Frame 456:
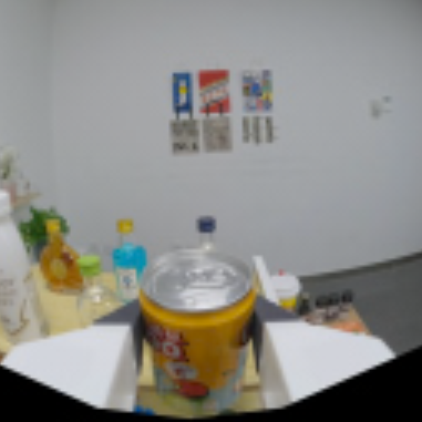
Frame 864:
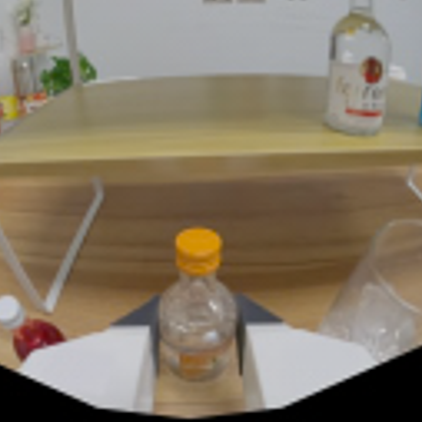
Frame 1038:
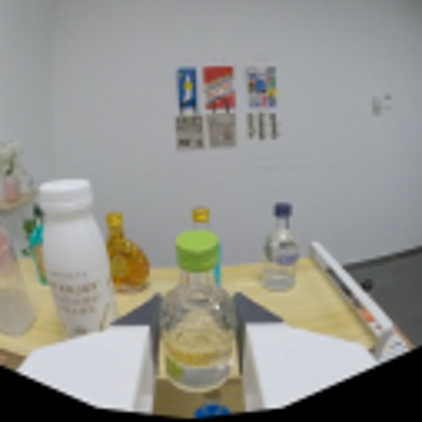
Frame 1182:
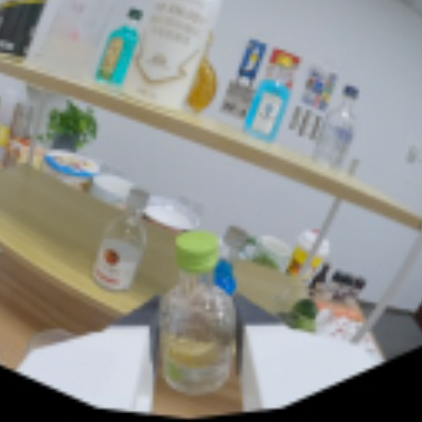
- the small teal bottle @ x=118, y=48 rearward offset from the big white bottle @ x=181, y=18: 0.11 m.
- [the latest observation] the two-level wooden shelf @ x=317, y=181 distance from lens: 0.19 m.
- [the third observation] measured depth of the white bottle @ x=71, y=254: 0.18 m.
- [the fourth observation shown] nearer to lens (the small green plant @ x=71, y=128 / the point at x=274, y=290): The point at x=274, y=290.
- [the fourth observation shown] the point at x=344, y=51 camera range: 1.69 m.
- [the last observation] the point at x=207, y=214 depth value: 2.14 m.
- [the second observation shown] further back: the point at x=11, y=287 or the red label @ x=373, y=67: The point at x=11, y=287.
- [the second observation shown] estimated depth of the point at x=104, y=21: 1.50 m.
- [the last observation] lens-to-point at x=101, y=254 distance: 0.24 m.
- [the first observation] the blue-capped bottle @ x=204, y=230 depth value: 0.30 m.
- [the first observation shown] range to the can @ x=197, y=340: 0.10 m.
